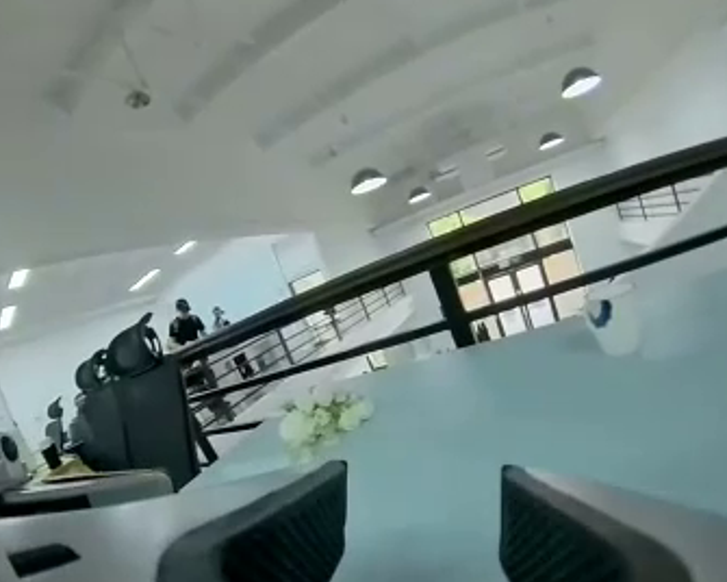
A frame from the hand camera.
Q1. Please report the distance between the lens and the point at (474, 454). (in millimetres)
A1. 328 millimetres.

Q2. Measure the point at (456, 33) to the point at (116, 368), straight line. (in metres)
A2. 4.44 metres.

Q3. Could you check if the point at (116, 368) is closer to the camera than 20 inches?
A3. No.

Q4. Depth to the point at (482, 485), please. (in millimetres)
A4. 273 millimetres.

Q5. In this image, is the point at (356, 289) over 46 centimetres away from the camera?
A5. Yes.

